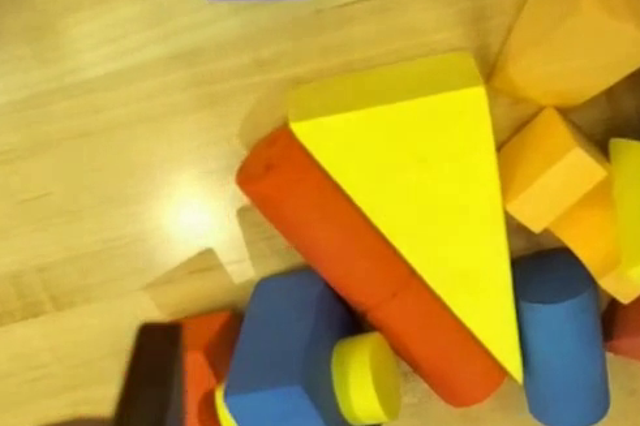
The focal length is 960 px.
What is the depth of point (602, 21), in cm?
32.5
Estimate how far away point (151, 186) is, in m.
0.42
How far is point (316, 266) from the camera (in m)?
0.41
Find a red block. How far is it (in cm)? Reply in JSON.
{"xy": [370, 270], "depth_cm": 39.7}
